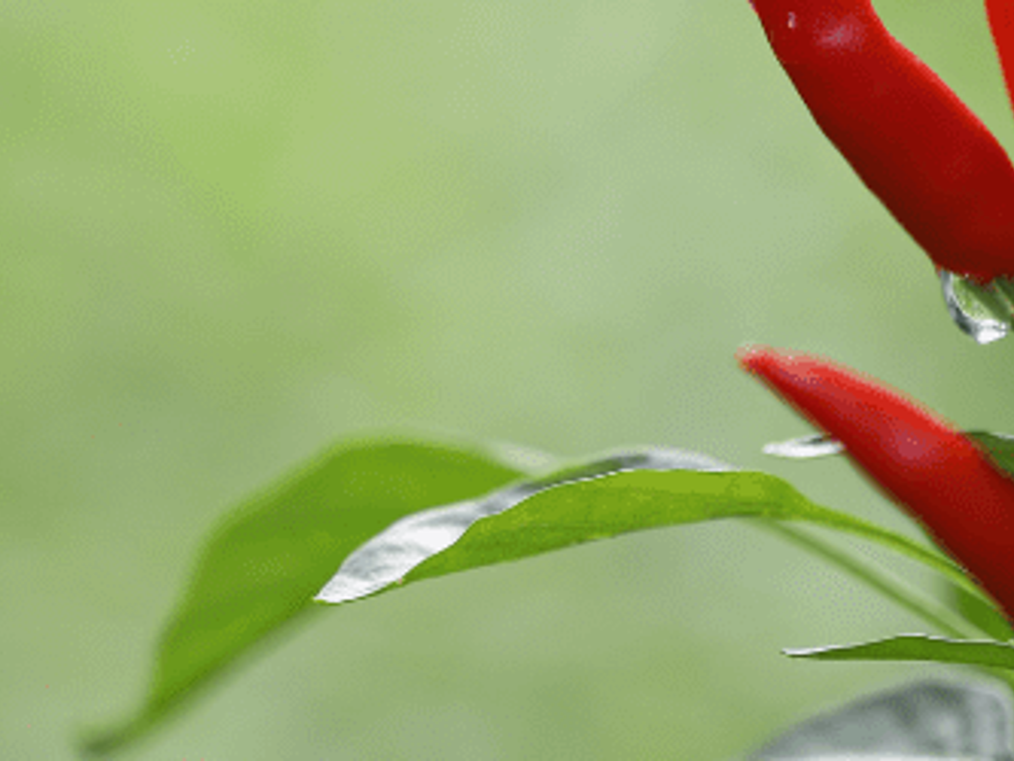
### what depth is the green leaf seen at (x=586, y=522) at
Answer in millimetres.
205

